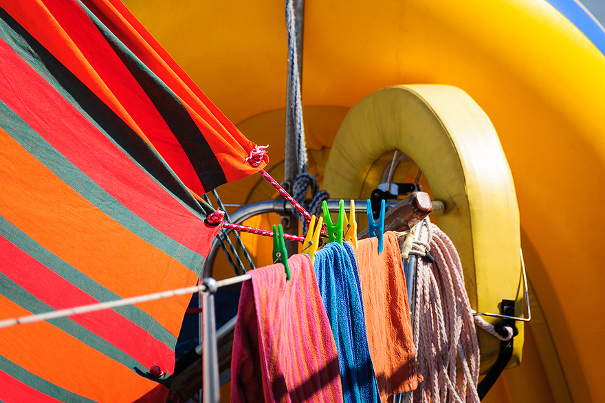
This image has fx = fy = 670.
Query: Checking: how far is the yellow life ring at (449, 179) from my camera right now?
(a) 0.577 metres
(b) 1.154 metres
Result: b
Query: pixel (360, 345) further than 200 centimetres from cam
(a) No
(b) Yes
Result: a
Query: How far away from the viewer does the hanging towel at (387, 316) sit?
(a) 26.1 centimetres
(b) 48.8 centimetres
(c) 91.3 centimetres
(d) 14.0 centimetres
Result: c
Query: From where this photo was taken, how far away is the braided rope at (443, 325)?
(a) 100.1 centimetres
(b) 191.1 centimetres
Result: a
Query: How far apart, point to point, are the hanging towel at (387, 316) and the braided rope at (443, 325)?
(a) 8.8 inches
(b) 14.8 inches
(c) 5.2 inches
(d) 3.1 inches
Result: c
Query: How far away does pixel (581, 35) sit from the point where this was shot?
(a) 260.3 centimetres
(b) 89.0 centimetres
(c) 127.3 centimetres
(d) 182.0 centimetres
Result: c
